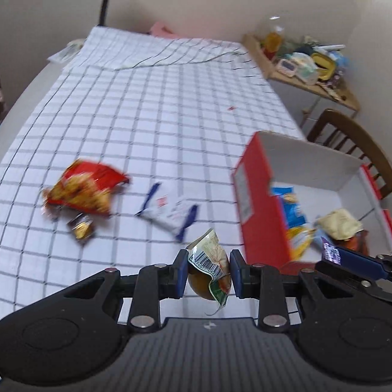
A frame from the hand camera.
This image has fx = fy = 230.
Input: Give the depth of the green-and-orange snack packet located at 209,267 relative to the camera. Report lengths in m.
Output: 0.13 meters
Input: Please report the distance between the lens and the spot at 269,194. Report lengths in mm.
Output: 275 millimeters
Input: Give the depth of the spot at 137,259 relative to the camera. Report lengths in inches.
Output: 11 inches
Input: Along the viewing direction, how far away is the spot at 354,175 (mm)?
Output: 409 millimeters
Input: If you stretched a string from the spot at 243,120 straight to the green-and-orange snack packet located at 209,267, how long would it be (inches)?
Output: 19 inches
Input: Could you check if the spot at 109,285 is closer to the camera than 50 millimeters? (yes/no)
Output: no
